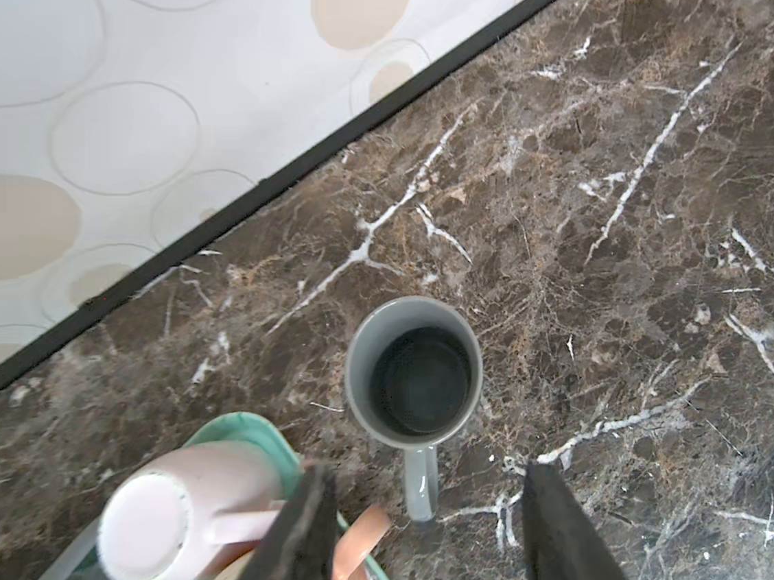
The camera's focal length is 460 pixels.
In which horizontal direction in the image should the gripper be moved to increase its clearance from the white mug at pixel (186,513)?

right

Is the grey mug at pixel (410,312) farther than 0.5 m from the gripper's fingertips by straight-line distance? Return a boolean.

False

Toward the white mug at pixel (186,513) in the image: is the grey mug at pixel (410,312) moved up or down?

down

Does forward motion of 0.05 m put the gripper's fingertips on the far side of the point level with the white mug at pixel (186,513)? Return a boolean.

False

